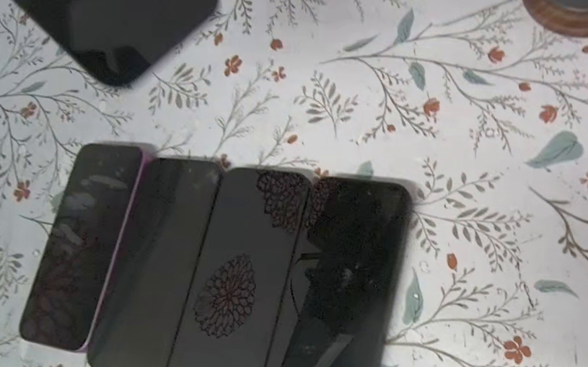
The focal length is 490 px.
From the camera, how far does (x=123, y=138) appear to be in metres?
0.461

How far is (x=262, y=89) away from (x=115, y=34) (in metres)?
0.153

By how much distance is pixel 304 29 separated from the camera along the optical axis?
40.5 centimetres

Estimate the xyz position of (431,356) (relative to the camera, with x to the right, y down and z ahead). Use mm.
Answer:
(76, 92, 260)

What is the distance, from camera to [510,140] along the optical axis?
0.283m

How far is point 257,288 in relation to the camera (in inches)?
12.97

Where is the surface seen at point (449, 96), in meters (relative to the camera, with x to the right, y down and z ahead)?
(0.103, -0.055, 0.317)

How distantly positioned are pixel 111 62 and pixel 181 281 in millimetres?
152

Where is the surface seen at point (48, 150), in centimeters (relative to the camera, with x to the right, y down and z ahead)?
(-19.4, -2.0, 50.1)

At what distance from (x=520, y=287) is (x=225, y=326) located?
190 mm

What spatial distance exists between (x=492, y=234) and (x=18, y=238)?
1.271 feet

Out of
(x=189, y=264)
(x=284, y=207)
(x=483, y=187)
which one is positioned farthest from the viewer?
(x=189, y=264)

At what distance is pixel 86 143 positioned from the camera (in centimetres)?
46.1

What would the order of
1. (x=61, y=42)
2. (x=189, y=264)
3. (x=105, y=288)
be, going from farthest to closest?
(x=105, y=288)
(x=189, y=264)
(x=61, y=42)

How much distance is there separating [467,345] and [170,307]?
20.5 centimetres

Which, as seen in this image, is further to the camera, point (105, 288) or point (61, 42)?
point (105, 288)

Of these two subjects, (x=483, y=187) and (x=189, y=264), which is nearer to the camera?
(x=483, y=187)

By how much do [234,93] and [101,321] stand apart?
18.2cm

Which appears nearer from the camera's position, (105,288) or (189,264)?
(189,264)

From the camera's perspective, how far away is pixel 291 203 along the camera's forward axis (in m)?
0.339

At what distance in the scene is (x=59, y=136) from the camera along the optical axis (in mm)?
500

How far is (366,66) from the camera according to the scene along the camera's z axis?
14.25 inches

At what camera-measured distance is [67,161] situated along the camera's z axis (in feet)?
1.579
